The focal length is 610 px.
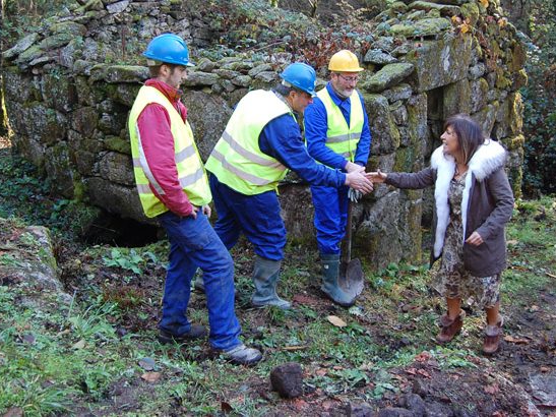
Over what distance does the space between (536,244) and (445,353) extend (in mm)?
4132

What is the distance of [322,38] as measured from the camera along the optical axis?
711 cm

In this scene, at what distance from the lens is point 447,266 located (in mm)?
4650

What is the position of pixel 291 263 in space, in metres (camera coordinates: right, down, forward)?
(0.13, 0.53, 5.86)

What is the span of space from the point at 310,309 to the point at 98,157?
11.8 ft

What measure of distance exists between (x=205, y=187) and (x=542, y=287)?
160 inches

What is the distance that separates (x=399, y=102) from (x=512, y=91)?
4484mm

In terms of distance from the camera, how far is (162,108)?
372cm

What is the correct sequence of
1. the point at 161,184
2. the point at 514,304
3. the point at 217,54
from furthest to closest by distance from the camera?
the point at 217,54 > the point at 514,304 > the point at 161,184

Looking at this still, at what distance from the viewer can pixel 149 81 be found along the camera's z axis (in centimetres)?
385

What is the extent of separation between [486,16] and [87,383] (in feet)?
23.9

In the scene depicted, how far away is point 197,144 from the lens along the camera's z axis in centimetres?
627

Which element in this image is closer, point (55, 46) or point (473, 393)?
point (473, 393)

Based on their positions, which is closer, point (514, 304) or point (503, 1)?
point (514, 304)

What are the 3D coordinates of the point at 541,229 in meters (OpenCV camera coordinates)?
(3.47, 0.27, 8.05)

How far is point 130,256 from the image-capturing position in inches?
224

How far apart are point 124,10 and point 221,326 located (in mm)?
6560

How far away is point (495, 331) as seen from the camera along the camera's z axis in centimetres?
470

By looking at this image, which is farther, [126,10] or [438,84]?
[126,10]

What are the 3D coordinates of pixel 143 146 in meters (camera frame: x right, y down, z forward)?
(-0.81, -0.37, 3.70)

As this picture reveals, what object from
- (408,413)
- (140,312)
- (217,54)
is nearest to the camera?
(408,413)

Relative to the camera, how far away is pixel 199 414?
122 inches

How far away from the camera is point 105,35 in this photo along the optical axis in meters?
8.87
